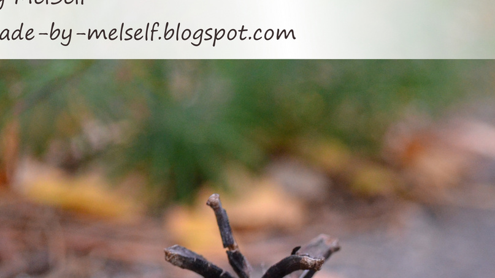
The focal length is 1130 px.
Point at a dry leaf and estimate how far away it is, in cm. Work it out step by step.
Location: (80, 191)
Opposite edges: (15, 179), (141, 204)
Apparent size = sqrt((141 - 15)^2 + (204 - 179)^2) = 128 px
Physical size: about 3.0 cm
Distance from the camera = focal length * physical size / apparent size = 1130 * 3.0 / 128 = 26.5 cm
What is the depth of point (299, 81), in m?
0.285
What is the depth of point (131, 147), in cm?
26.3
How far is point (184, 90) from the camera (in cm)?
27.0
